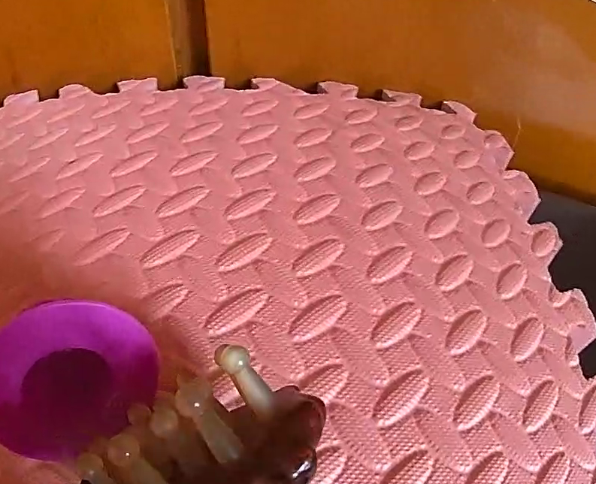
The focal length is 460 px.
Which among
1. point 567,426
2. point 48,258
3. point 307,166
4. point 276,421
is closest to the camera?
point 276,421

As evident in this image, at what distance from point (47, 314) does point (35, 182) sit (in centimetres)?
14.8

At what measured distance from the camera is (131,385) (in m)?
0.126

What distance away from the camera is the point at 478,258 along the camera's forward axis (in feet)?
0.698

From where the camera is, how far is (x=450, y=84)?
317mm

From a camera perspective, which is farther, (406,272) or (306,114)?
(306,114)

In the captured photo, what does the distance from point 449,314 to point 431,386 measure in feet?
0.119

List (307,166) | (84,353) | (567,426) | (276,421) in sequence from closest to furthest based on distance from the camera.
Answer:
(276,421) → (84,353) → (567,426) → (307,166)

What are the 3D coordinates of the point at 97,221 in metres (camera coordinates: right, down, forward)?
(-0.092, -0.012, 0.202)

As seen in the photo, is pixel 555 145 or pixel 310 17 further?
pixel 555 145

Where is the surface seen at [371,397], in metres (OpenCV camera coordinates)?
(0.027, 0.053, 0.156)

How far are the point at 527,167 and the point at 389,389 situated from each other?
289 mm

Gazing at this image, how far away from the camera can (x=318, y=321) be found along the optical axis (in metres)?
0.175

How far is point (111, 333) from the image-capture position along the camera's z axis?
0.118 m

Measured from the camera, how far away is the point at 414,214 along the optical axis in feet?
0.747

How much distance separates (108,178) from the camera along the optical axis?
0.225 m

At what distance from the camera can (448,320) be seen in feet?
0.607

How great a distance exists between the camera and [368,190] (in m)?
0.236

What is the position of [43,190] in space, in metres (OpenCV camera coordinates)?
(-0.130, -0.033, 0.216)

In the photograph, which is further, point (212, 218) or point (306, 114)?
point (306, 114)

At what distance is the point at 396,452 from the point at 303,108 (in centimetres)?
21.3

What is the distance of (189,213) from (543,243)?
0.186 m

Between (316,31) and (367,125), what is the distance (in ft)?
0.246
